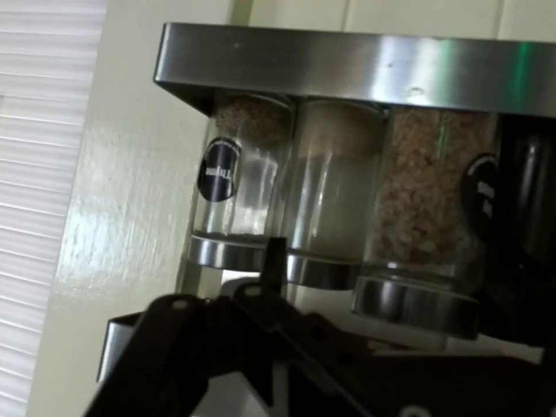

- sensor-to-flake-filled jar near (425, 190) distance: 14.3 cm.
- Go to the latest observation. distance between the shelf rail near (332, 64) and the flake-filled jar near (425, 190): 5.8 cm.
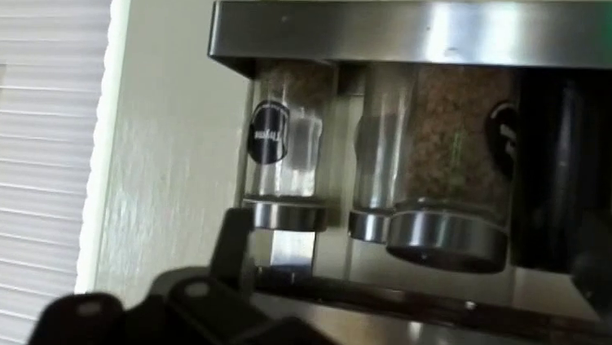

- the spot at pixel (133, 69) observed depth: 36.1 cm.
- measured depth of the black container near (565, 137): 24.1 cm.
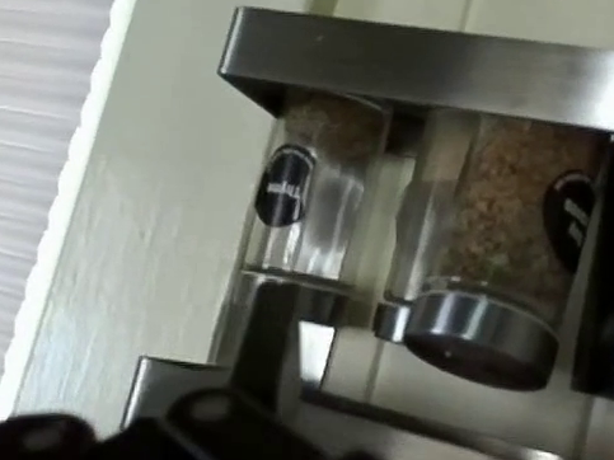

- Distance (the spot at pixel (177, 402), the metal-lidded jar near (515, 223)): 17.4 cm.
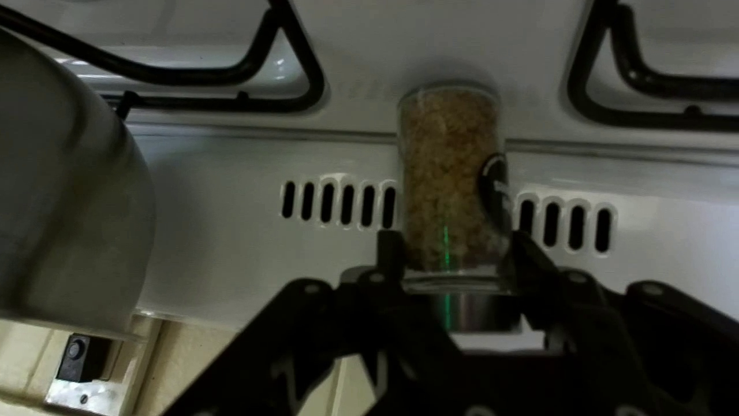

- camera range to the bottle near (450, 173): 15.7 cm.
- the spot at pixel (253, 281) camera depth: 22.5 cm.
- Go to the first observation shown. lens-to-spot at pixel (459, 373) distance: 8.8 cm.
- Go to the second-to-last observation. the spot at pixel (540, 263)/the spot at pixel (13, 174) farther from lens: The spot at pixel (13, 174).
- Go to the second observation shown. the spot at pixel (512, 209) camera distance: 25.2 cm.
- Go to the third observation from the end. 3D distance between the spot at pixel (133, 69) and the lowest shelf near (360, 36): 17.3 cm.
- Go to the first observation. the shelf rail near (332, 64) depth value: 15.7 cm.
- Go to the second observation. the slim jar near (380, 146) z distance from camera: 27.7 cm.
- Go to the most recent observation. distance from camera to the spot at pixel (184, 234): 23.8 cm.
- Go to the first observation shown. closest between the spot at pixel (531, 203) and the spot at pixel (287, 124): The spot at pixel (531, 203).
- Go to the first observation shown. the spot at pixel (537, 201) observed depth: 15.3 cm.
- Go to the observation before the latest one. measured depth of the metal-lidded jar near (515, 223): 27.2 cm.
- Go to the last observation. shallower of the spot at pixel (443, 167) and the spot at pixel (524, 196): The spot at pixel (443, 167).
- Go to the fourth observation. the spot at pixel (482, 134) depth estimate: 16.2 cm.
